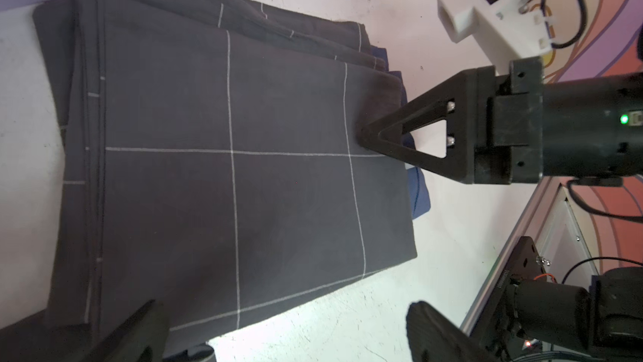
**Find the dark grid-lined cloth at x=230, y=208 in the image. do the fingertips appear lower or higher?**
Lower.

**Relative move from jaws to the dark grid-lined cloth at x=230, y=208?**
Left by 3.3 centimeters; up by 0.0 centimeters; forward by 6.6 centimeters.

